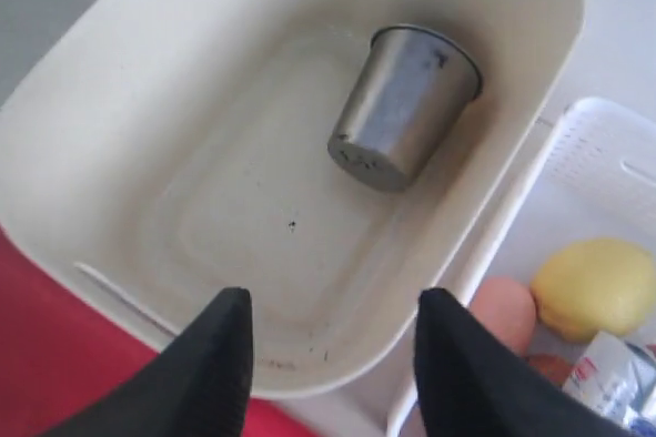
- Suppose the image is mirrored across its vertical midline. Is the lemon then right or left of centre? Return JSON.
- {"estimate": "left"}
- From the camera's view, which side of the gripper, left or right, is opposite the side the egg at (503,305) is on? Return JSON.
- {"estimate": "left"}
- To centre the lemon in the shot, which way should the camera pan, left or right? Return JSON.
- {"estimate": "right"}
